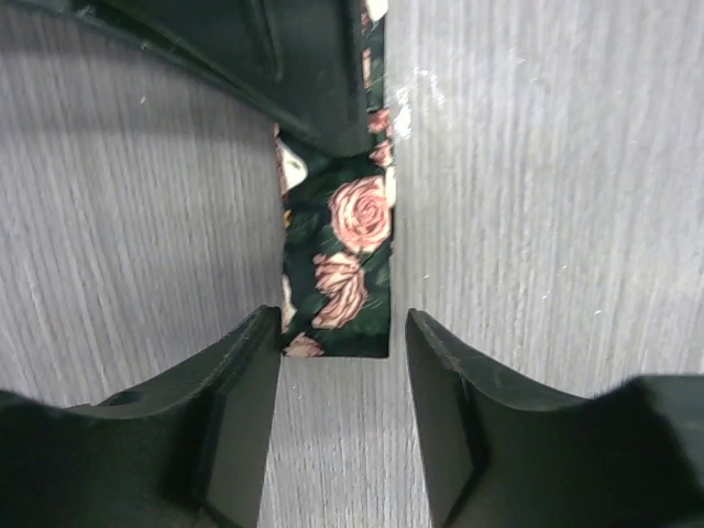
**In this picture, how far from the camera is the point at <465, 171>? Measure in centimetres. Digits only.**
15.6

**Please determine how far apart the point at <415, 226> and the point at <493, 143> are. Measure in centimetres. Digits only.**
4.0

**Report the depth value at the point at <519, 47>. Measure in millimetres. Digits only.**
146

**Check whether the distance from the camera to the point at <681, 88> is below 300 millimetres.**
Yep

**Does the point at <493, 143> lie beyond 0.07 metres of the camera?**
Yep

